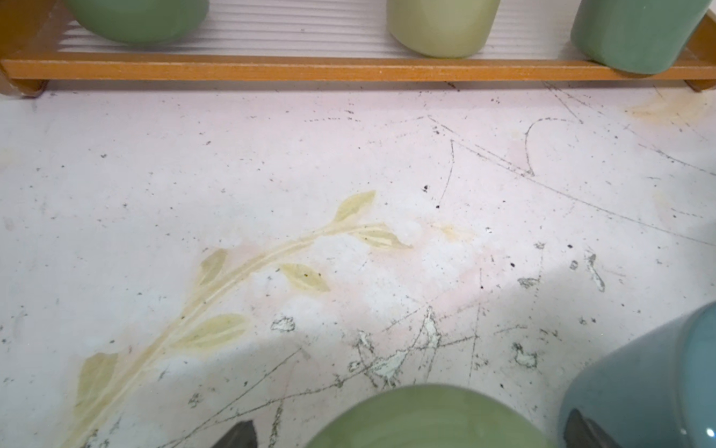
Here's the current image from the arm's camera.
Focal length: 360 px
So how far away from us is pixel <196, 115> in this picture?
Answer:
Roughly 23.6 cm.
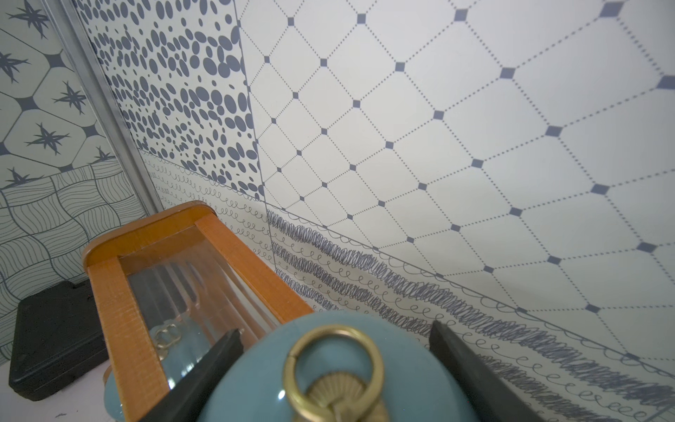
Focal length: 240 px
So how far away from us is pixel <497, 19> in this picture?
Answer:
Roughly 13.6 cm.
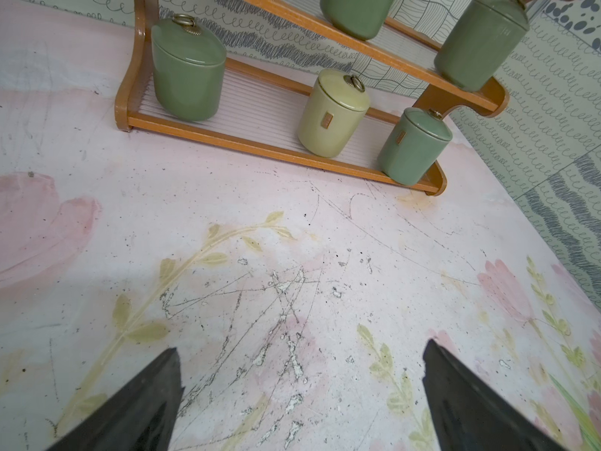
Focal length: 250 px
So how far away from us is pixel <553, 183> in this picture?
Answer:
Roughly 59.6 cm.
